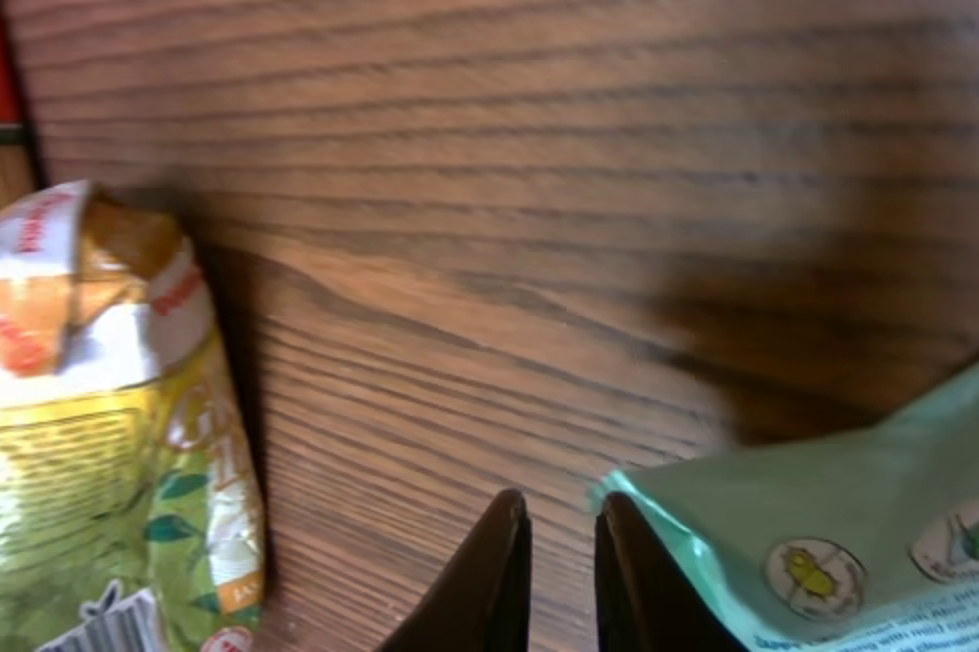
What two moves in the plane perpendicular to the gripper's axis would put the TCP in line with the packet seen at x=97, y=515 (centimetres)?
left: 9.9 centimeters / down: 2.9 centimeters
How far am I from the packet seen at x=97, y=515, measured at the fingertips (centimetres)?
~10.8 centimeters
